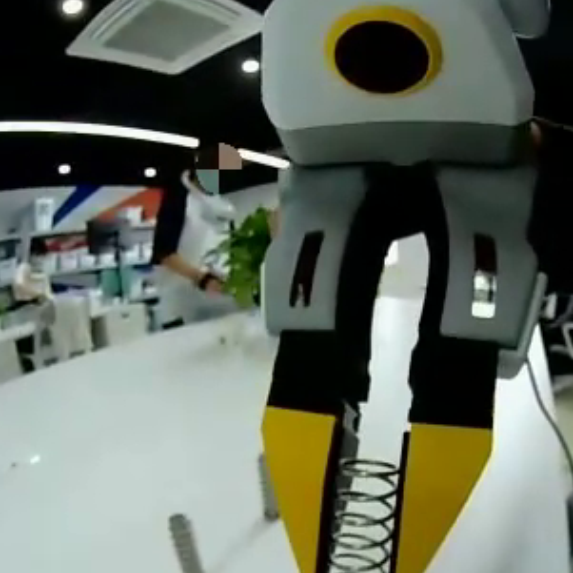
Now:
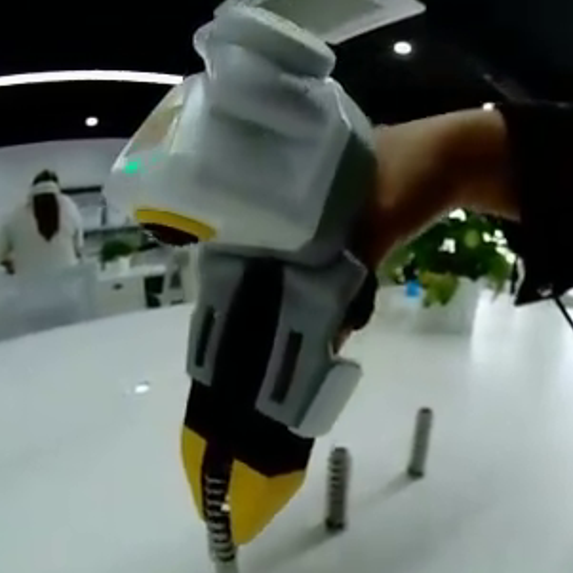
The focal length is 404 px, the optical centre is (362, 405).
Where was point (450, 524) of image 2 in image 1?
hidden
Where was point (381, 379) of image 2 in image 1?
[239, 415]
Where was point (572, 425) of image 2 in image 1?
hidden
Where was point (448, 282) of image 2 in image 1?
hidden
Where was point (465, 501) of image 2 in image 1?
hidden
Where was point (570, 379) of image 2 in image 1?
hidden
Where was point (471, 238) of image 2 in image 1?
hidden
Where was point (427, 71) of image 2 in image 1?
hidden
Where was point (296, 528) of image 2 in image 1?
out of view
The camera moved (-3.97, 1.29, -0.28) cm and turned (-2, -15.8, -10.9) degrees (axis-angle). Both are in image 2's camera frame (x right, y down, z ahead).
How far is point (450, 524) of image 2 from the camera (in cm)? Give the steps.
Match in image 1: hidden, so can't triangulate
Depth by eye ≈ 26.9 cm
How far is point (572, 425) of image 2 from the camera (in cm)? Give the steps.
Match in image 1: hidden, so can't triangulate
Depth by eye ≈ 43.9 cm
